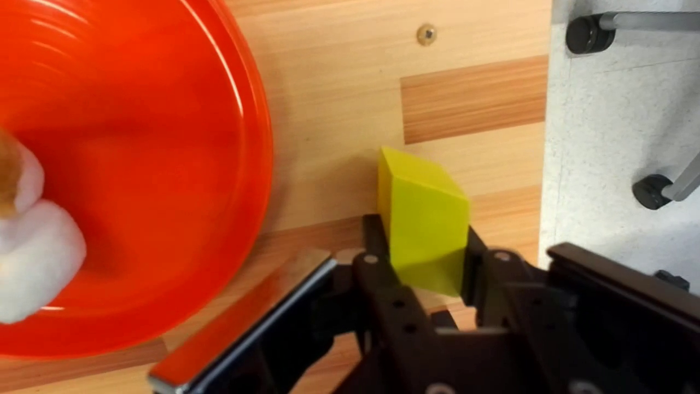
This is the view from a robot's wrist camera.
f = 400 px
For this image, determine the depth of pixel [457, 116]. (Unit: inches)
~6.9 inches

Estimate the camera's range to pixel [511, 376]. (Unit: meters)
~0.081 meters

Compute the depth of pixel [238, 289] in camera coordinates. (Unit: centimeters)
~19.4 centimeters

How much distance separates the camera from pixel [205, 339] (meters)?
~0.092 meters

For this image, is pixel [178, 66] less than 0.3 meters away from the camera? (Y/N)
Y

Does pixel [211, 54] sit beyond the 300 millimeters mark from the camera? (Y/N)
N

